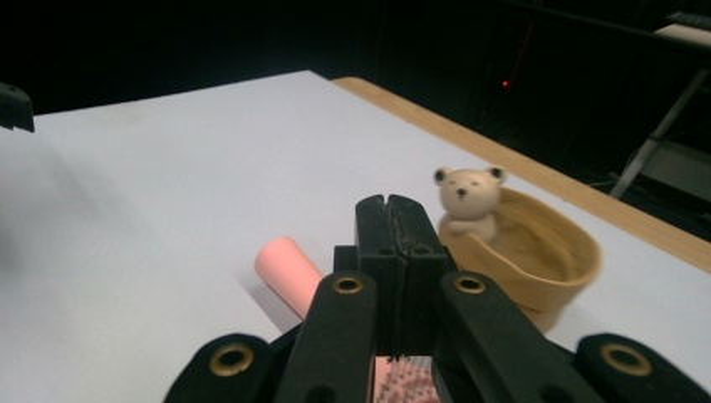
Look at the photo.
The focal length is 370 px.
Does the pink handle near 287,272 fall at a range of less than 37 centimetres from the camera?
yes
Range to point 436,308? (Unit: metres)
Maybe 0.071 metres.
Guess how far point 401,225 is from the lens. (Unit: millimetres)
About 88 millimetres from the camera.
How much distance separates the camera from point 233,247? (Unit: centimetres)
Somewhere near 25.4 centimetres.
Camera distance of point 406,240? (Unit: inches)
Around 3.2 inches.
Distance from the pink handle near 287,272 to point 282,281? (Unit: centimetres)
Approximately 0.6 centimetres.
